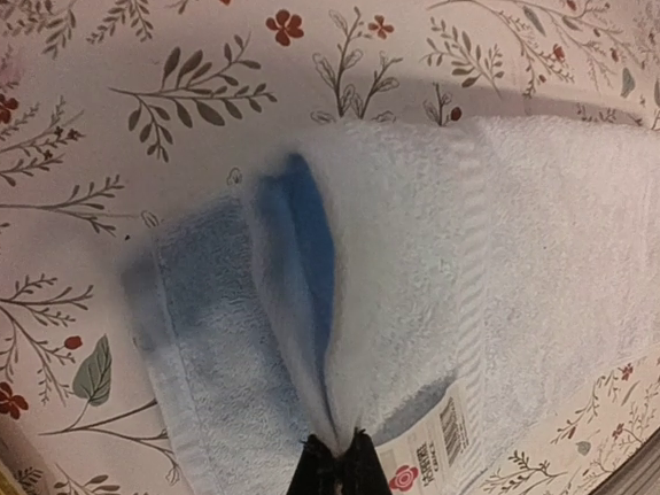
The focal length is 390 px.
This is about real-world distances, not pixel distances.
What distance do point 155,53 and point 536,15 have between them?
21.9cm

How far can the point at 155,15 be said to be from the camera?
13.4cm

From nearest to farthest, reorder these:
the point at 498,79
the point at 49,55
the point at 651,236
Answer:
1. the point at 49,55
2. the point at 498,79
3. the point at 651,236

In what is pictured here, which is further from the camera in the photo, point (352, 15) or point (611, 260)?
point (611, 260)

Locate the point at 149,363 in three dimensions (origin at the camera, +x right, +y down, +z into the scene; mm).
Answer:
(-75, 48, 146)

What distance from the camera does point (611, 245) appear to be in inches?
8.00

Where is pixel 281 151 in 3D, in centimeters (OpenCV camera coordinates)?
(-2.0, -3.9, 15.5)

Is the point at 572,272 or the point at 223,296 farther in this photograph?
the point at 572,272

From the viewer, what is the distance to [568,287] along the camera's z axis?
190 millimetres

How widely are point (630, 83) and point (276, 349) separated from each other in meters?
0.320

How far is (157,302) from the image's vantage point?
0.145m

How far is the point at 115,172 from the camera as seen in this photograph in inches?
5.36

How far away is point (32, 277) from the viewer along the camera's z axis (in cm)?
12.8

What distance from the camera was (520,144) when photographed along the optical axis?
0.157 meters

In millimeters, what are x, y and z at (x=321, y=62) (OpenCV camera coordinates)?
(-4, -80, 157)

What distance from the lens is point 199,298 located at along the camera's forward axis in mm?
150

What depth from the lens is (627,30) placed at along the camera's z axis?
0.226m

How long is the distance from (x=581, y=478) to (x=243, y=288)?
0.326 metres

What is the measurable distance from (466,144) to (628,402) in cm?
30.2

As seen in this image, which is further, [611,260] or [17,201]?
[611,260]

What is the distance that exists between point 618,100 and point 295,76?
241 mm

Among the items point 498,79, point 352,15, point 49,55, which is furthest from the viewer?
point 498,79

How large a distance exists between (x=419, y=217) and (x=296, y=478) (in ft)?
0.292
